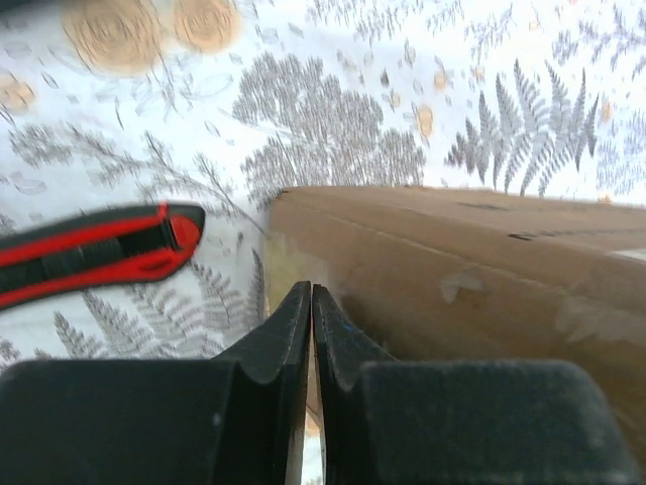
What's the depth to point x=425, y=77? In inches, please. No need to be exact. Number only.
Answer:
10
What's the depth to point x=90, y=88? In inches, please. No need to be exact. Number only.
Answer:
7
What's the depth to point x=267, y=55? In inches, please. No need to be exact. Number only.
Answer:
8
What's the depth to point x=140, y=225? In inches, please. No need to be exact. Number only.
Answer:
7
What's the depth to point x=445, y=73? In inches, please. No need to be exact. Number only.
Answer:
10
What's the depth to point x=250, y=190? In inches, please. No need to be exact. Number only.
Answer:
9
